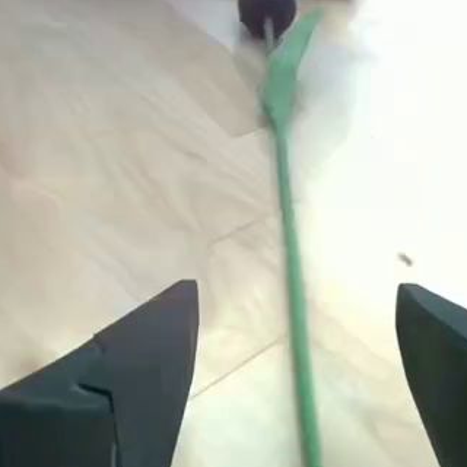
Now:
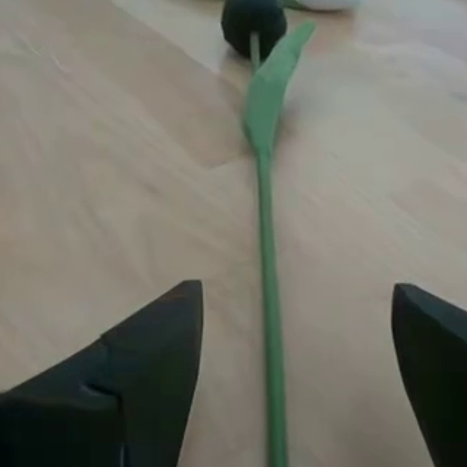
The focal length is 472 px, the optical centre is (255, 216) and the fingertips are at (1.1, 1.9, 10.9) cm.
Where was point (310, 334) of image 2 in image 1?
[332, 287]
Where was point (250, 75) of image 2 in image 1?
[265, 56]
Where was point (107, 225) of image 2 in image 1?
[157, 182]
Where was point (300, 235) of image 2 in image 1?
[313, 194]
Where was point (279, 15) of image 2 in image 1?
[290, 2]
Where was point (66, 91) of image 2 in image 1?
[106, 65]
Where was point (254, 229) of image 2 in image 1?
[275, 189]
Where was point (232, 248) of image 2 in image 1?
[260, 202]
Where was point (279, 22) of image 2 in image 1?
[291, 7]
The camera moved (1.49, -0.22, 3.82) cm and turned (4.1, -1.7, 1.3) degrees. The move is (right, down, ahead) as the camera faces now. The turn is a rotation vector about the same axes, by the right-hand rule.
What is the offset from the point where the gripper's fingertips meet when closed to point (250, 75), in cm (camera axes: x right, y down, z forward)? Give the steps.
Same point in image 1: (265, 56)
Lens distortion: small
With the camera's turn undone = (265, 56) rotated by (-4.1, 1.7, -1.3) degrees = (275, 92)
Disparity in x = 275 - 250 = 25 px
Pixels from centre = 275 - 255 = 20 px
Depth = (focal length · move right - pixels from centre · move ahead) / disparity = (472 · 1.49 - 20 · 3.82) / 25 = (703.28 - 76.4) / 25 = 626.88 / 25 = 25.1 cm
Right of the camera = (x - centre x) · depth / focal length = (250 - 255) · 25.1 / 472 = -0.3 cm
Down from the camera = (y - centre y) · depth / focal length = (75 - 216) · 25.1 / 472 = -7.5 cm
Offset = (right, down, depth) - fingertips = (-0.3, -7.5, 25.1) - (1.1, 1.9, 10.9) = (-1.4, -9.4, 14.2) cm
Would the fingertips close on that exact spot? no
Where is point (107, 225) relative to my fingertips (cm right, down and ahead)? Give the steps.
Same point in image 1: (157, 182)
Lens distortion: small
With the camera's turn undone = (157, 182) rotated by (-4.1, 1.7, -1.3) degrees = (171, 218)
Disparity in x = 171 - 107 = 64 px
Pixels from centre = 171 - 255 = -84 px
Depth = (focal length · move right - pixels from centre · move ahead) / disparity = (472 · 1.49 - (-84) · 3.82) / 64 = (703.28 - (-320.88)) / 64 = 1024.16 / 64 = 16.0 cm
Right of the camera = (x - centre x) · depth / focal length = (107 - 255) · 16.0 / 472 = -5.0 cm
Down from the camera = (y - centre y) · depth / focal length = (225 - 216) · 16.0 / 472 = 0.3 cm
Offset = (right, down, depth) - fingertips = (-5.0, 0.3, 16.0) - (1.1, 1.9, 10.9) = (-6.1, -1.6, 5.1) cm
Would the fingertips close on that exact spot? no
